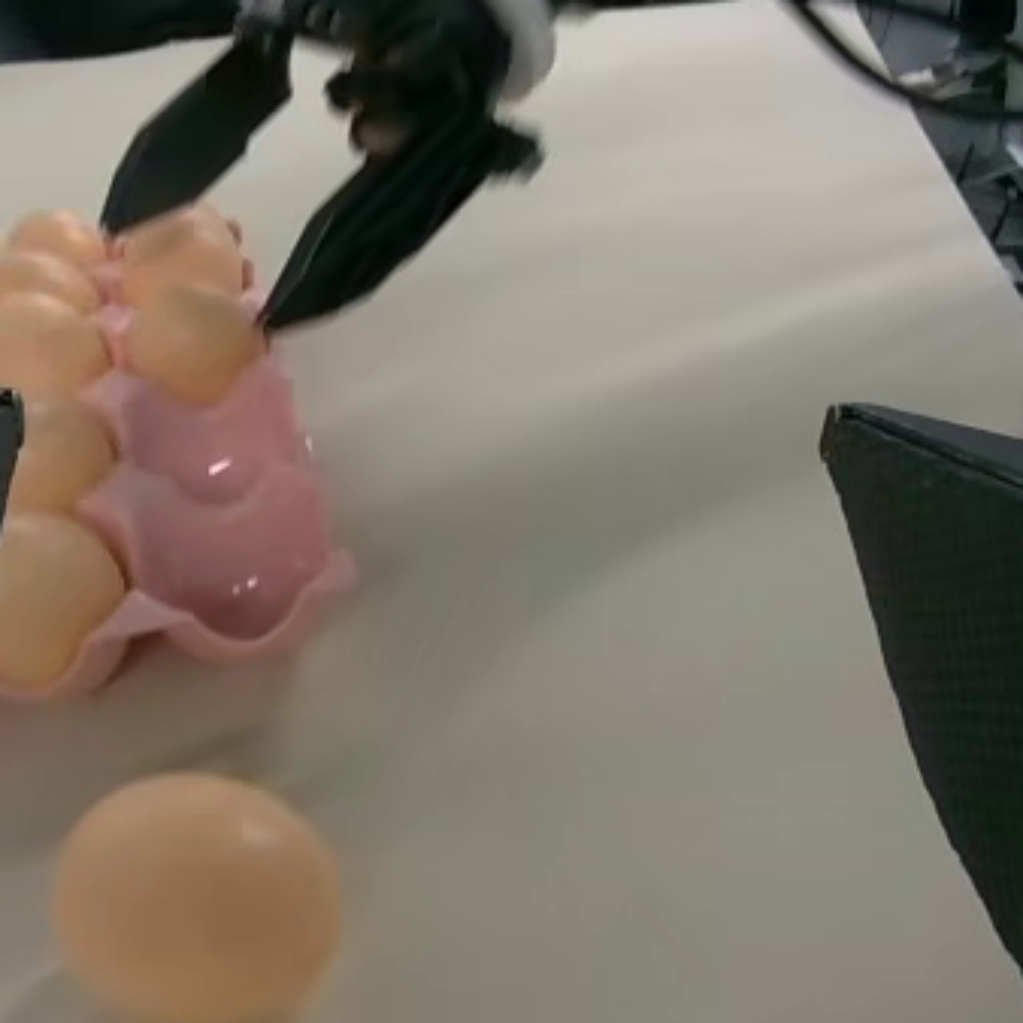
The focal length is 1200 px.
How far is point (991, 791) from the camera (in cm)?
7.8
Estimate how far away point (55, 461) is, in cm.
29.5
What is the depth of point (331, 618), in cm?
29.3
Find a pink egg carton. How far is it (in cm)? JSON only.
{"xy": [207, 506], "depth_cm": 29.8}
